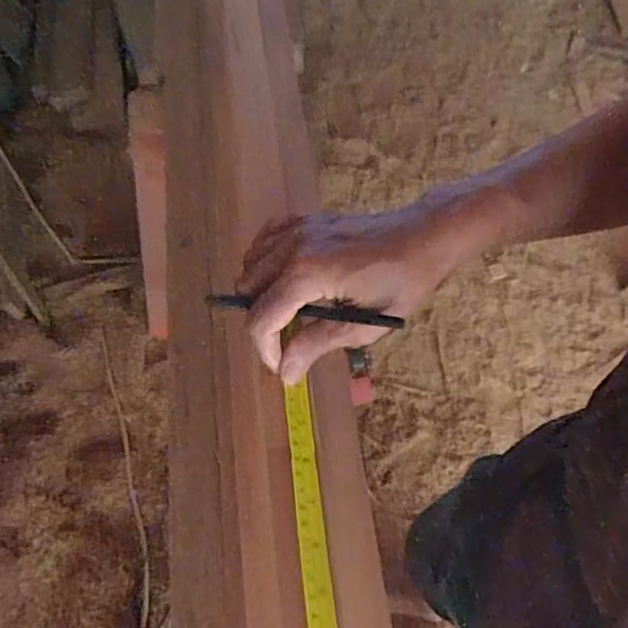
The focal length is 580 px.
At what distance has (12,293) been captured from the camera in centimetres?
117.8

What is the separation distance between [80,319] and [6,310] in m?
0.144

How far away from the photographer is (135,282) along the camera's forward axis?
50.91 inches

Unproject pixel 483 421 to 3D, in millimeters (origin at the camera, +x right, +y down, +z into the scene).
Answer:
(383, 242, 1311)

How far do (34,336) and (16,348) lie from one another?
0.041m

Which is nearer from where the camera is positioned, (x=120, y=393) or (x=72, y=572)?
(x=72, y=572)

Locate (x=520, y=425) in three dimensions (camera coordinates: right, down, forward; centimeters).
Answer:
(46.6, 25.3, 131.1)

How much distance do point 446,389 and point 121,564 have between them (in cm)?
76.7

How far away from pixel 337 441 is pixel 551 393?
20.51 inches

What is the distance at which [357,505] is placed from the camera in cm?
120.5

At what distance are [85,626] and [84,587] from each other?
59mm

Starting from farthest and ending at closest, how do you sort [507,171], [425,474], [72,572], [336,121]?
[336,121] → [425,474] → [72,572] → [507,171]

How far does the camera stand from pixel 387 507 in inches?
47.43

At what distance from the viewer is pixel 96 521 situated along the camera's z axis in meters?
1.034

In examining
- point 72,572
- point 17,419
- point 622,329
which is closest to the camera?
point 72,572

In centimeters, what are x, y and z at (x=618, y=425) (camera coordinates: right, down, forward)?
(15.2, 5.6, 29.0)

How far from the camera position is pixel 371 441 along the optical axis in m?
1.256

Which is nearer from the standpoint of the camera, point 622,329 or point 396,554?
point 396,554

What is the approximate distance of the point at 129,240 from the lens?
4.607 ft

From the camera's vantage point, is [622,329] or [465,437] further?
[622,329]

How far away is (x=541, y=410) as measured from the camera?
1336 millimetres

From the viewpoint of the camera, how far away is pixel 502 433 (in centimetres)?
129.9

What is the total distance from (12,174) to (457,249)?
3.907ft
